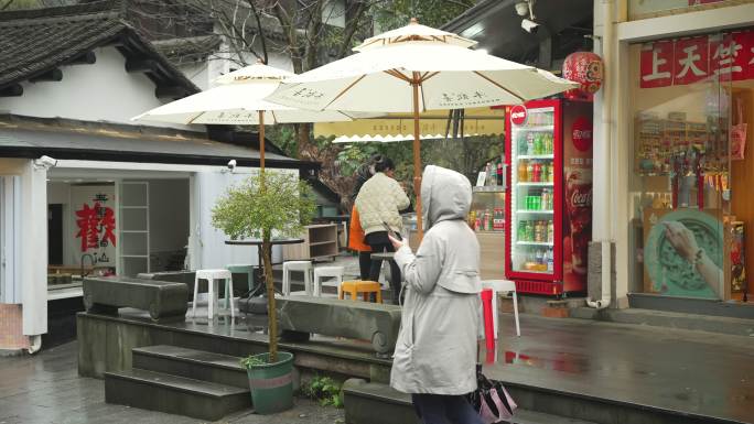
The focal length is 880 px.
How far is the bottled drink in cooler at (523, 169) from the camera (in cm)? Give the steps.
Edges: (524, 159), (522, 182)
Real span ≈ 26.6 cm
Span in pixels = √((524 - 522)² + (182 - 159)²) = 23 px
Distance = focal length × real span / span in pixels = 880 × 26.6 / 23 = 1017.7 cm
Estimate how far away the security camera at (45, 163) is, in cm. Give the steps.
Edges: (34, 160), (56, 164)
Real span ≈ 28.7 cm
Span in pixels = √((56 - 34)² + (164 - 160)²) = 22 px
Distance = focal length × real span / span in pixels = 880 × 28.7 / 22 = 1148.0 cm
